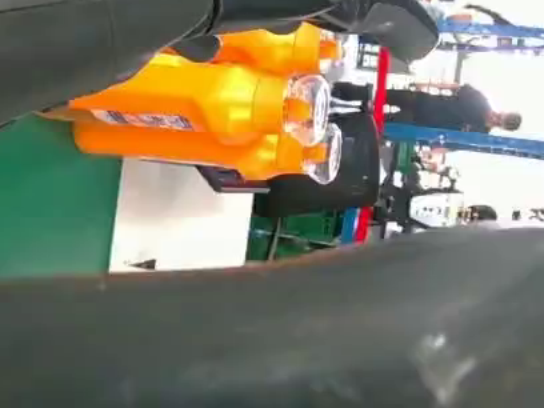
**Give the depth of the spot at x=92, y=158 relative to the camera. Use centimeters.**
68.8 cm

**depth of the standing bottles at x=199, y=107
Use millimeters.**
478 mm

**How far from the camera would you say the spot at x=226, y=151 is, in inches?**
21.9 in

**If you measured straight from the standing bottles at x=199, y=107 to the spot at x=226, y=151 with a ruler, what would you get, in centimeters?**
8.5 cm

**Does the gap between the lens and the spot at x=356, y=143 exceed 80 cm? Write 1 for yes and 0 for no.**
1

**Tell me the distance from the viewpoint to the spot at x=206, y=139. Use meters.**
0.552 m

